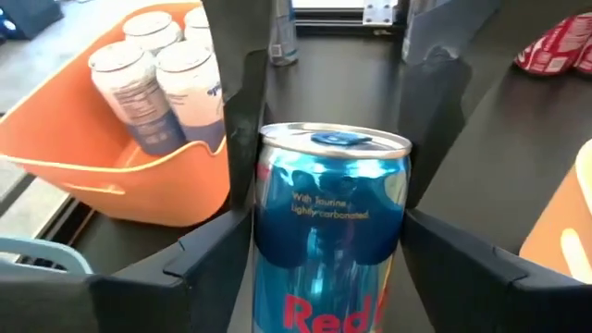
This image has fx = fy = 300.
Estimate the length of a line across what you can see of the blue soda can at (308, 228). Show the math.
Real span: about 4.5 cm
Edge pixels: (254, 226), (399, 233)
Apparent span = sqrt((399 - 254)^2 + (233 - 226)^2) = 145 px
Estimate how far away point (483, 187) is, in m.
0.32
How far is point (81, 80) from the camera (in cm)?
32.4
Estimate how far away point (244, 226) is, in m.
0.09
